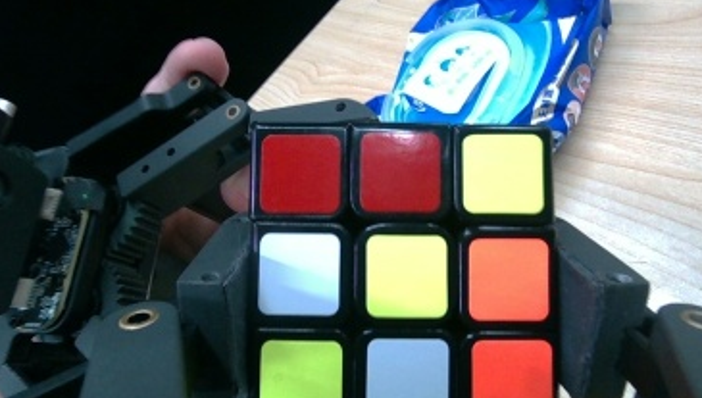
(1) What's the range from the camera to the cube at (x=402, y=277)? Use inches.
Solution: 3.2 in
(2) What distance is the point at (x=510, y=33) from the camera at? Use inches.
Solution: 9.9 in
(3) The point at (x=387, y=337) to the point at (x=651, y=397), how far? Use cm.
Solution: 4.3 cm
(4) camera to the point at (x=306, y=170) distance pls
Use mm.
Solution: 82 mm
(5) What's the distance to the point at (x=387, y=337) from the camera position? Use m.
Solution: 0.080 m
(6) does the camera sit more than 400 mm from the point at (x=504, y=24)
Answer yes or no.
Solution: No
